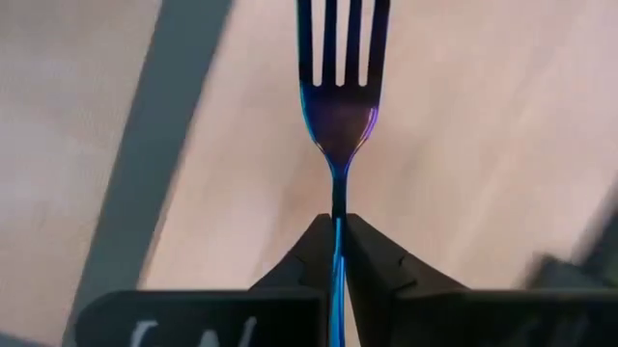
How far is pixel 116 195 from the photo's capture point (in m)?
0.135

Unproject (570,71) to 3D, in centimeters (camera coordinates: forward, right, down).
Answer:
(13.8, 11.5, -4.7)

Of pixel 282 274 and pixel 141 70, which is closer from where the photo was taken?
pixel 282 274

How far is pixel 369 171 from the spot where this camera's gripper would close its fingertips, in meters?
0.041

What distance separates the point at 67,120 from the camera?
0.416 ft

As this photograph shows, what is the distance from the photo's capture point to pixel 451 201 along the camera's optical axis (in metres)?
0.147

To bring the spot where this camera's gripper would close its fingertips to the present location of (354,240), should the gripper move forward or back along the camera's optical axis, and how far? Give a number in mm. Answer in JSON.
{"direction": "back", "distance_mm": 25}

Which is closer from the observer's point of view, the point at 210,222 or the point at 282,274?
the point at 282,274

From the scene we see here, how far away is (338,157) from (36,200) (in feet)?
0.435

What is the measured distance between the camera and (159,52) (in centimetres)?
12.4

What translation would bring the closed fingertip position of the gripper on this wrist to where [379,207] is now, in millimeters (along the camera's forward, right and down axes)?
(35, 21, -5)

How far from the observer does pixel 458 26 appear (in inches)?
5.12

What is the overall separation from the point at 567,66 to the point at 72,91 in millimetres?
210

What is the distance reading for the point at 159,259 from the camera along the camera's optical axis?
5.62 inches

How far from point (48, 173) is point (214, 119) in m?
0.074

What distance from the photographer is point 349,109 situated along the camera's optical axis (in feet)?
0.316

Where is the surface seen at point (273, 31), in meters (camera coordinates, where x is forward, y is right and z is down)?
(0.125, -0.015, -0.059)

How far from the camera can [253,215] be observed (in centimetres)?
14.1

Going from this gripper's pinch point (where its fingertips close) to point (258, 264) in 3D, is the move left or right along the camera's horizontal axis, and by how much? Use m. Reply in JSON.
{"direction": "left", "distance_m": 0.035}

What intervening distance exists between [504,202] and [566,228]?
0.038 meters

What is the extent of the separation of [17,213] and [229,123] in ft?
0.327

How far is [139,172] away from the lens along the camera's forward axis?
0.134 metres

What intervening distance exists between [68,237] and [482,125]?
0.192 m

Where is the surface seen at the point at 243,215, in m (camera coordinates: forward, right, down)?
(0.141, -0.030, 0.017)
